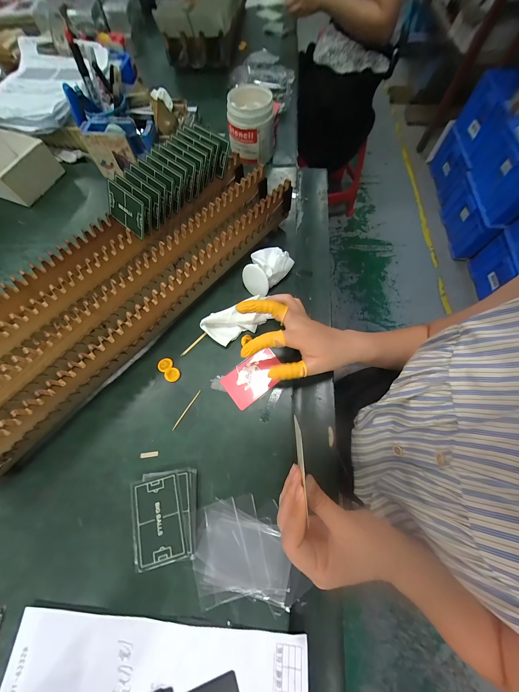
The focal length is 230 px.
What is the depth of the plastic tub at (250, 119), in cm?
49.4
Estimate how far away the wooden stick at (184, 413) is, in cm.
32.0
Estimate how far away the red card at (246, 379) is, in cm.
33.2
